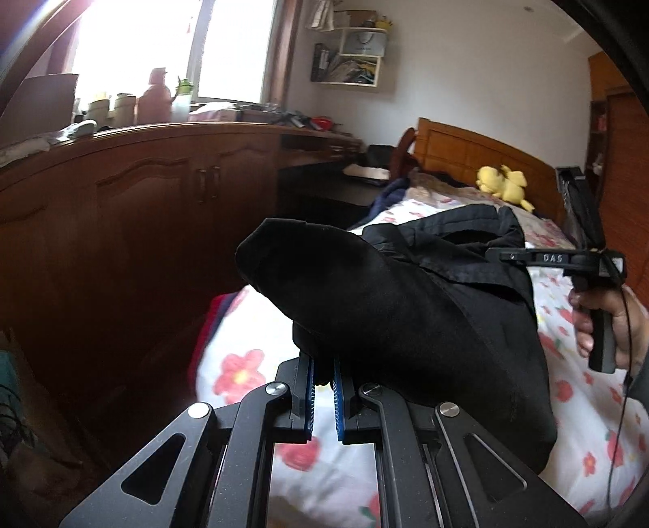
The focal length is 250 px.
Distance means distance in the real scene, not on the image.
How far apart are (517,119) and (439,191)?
3.516ft

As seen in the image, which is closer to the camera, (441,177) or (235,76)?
(235,76)

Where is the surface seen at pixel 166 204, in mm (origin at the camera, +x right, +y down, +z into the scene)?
(-373, -170, 509)

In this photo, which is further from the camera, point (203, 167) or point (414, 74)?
point (414, 74)

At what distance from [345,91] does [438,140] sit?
86.2cm

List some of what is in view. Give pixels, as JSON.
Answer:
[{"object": "black garment", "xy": [406, 309]}]

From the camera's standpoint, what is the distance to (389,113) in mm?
1712

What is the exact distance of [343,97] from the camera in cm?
175.9

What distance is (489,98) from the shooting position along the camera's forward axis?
1324mm

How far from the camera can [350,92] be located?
1.722 meters

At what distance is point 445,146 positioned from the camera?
161.4 cm

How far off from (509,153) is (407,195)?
1205 millimetres

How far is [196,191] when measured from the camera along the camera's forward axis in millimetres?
569

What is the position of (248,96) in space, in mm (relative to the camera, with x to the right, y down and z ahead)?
(-428, -1011, 1144)

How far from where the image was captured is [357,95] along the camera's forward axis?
1719 millimetres

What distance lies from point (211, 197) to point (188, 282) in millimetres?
244

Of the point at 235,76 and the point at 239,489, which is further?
the point at 235,76

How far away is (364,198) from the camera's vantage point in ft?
3.868
